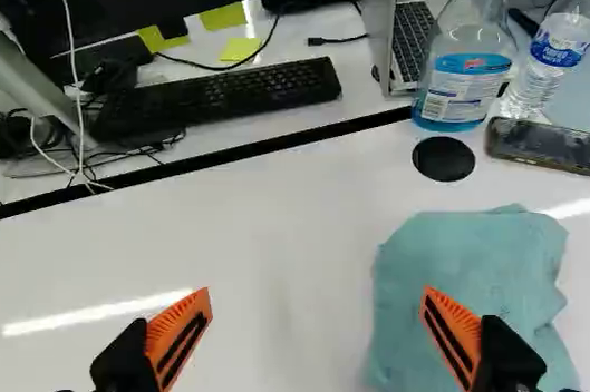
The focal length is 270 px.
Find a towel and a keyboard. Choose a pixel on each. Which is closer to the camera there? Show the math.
Towel: pixel (485, 276), depth ≈ 27.6 cm
Keyboard: pixel (224, 92), depth ≈ 47.7 cm
Comparison: 27.6 < 47.7
Answer: towel
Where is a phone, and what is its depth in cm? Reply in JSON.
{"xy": [547, 147], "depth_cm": 38.2}
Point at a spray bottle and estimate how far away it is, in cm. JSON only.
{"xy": [464, 69], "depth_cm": 33.7}
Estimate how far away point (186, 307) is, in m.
0.152
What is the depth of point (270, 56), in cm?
56.4
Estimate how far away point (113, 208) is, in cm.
42.3
